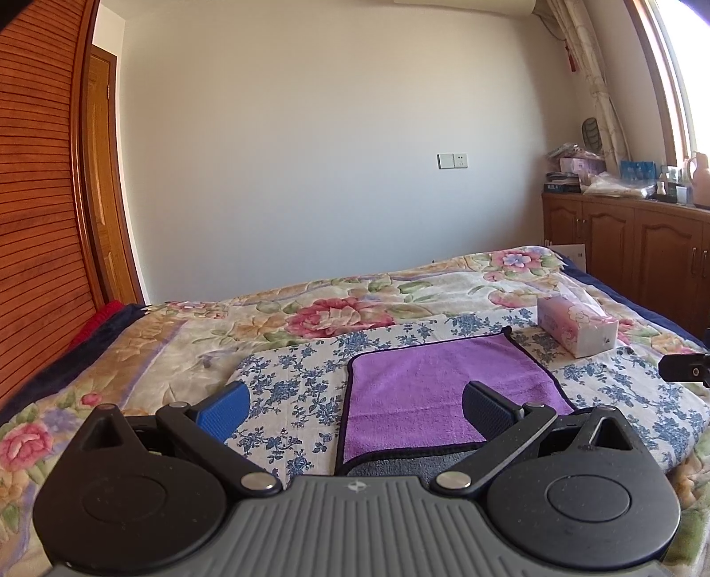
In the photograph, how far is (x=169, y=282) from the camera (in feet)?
5.575

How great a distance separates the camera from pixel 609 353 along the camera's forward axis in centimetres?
39.2

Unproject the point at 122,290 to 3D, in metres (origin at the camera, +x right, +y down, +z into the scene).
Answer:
(-1.291, -0.093, 1.474)

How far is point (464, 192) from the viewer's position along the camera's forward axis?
5.422 ft

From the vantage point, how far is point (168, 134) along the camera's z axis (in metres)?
1.422

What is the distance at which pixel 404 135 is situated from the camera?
1540 mm

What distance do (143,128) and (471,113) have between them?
1851mm

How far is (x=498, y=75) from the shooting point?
142.8cm

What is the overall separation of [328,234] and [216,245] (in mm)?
617

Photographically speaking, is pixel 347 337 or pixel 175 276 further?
pixel 175 276

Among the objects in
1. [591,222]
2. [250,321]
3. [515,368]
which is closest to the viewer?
[515,368]

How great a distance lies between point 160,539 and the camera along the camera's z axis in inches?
1.49

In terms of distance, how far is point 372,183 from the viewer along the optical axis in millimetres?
1615

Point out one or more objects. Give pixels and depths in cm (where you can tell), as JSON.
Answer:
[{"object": "wooden wardrobe", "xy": [36, 222]}, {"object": "blue-flowered white cloth", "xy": [293, 377], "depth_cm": 50.5}, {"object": "purple towel", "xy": [426, 391], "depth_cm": 41.4}]

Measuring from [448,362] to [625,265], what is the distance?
1234 millimetres

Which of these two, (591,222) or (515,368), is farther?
(591,222)

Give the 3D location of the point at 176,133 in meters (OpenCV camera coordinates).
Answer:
(-0.998, -0.951, 1.426)

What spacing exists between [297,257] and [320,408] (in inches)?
54.43
